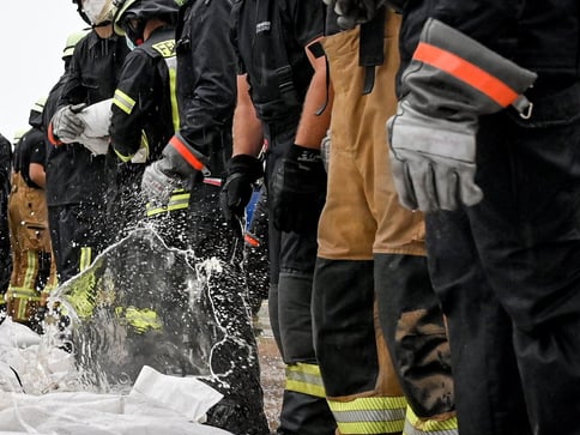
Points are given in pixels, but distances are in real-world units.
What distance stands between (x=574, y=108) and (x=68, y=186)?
5.40 m

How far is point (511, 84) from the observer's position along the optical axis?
2038mm

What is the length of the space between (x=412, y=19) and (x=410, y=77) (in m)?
0.44

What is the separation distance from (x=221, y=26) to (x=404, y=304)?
8.20ft

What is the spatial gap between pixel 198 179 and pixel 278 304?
4.32 feet

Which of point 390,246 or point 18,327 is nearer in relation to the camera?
point 390,246

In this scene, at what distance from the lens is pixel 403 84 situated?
2178mm

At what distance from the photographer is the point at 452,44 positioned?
2057mm

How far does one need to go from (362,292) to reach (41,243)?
7530 mm

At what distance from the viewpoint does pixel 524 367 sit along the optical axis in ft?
6.90

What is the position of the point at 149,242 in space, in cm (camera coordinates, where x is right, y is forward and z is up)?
(-69, 514, -12)

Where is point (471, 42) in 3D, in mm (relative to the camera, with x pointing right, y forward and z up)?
(348, 2052, 336)

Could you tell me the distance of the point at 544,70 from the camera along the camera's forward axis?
2.15 meters

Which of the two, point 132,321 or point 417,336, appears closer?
point 417,336

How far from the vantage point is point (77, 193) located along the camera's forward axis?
23.1 feet

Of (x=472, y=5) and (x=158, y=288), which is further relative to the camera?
(x=158, y=288)

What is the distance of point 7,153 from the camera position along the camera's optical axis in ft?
36.0

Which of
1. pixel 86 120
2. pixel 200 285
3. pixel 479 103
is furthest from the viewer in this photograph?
pixel 86 120

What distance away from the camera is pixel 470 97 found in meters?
2.04

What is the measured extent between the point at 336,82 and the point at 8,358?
3075mm

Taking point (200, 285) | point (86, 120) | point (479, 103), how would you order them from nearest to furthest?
point (479, 103), point (200, 285), point (86, 120)

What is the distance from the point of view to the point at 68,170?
7158 millimetres

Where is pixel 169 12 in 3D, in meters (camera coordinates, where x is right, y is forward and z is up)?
(-0.66, 5.74, 1.12)
